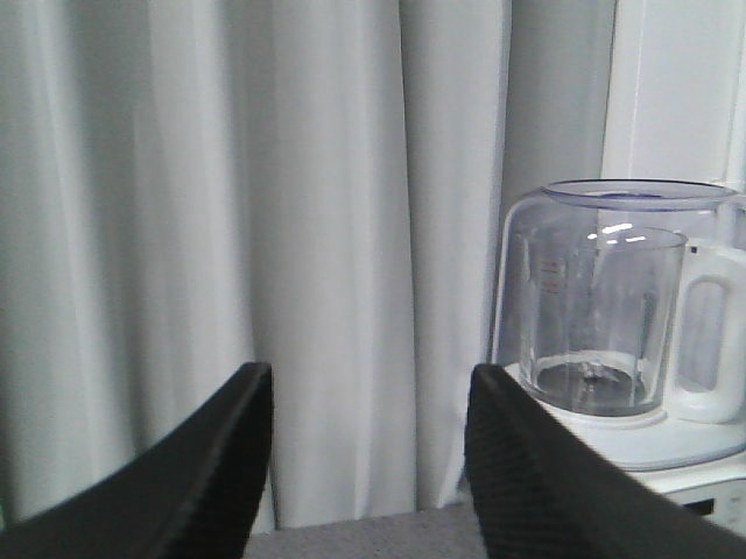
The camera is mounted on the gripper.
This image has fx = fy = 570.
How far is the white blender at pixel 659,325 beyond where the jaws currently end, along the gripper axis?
Approx. 13.3 in.
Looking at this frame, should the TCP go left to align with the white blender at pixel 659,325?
no
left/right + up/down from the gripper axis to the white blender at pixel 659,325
9.8 in right; 6.2 in down.
